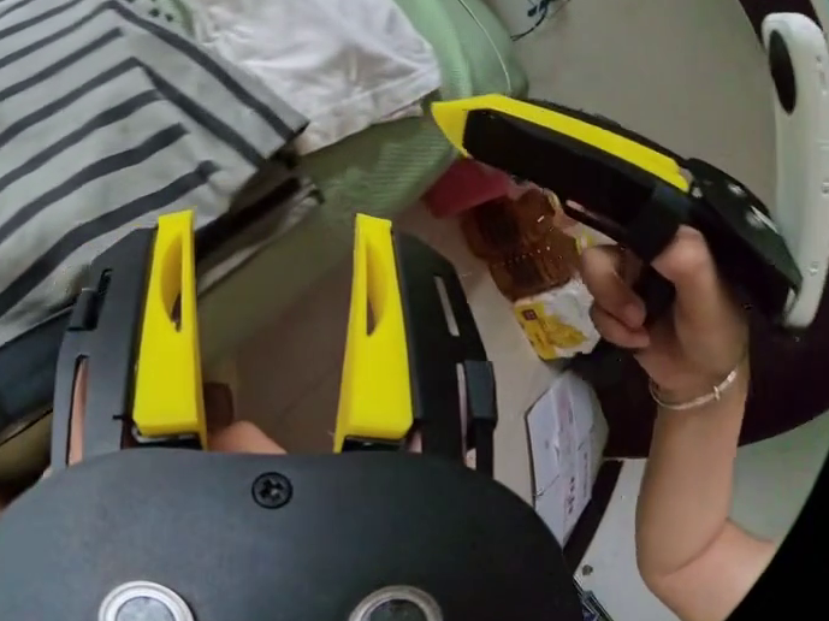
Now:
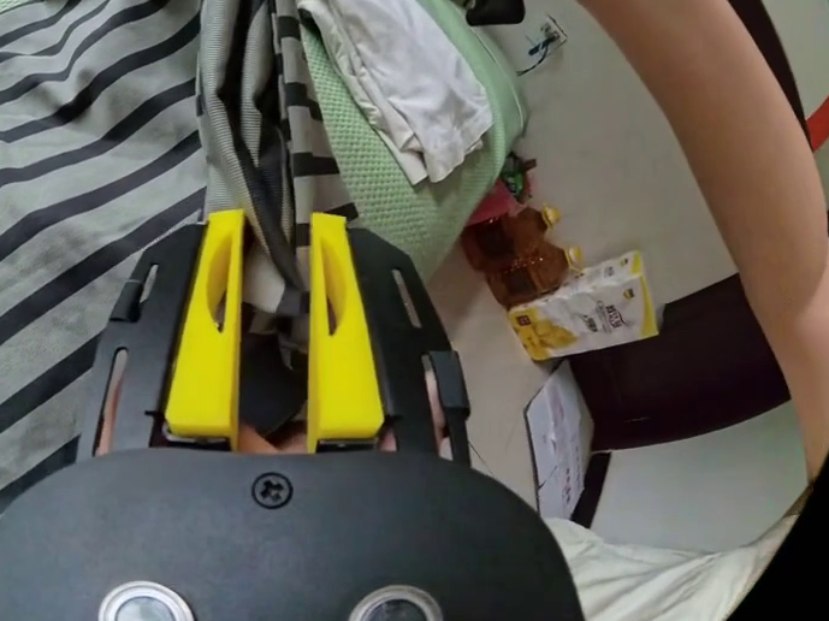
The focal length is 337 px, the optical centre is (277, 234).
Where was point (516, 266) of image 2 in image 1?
[522, 255]
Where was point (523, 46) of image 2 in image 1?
[521, 6]
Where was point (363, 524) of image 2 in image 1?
on the gripper
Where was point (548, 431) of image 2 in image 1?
[551, 436]
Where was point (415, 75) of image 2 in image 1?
[291, 31]
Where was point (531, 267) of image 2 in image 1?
[537, 257]
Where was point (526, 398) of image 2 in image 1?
[529, 400]
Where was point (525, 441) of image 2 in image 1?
[523, 446]
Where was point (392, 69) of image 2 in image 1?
[257, 28]
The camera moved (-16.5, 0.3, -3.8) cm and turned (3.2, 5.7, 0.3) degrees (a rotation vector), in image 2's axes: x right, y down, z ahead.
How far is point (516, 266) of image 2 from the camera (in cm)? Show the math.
Match in image 1: (522, 255)
Lens distortion: too large to triangulate
Depth ~ 103.2 cm
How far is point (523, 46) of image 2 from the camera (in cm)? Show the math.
Match in image 1: (521, 6)
Lens distortion: too large to triangulate
Depth ~ 74.8 cm
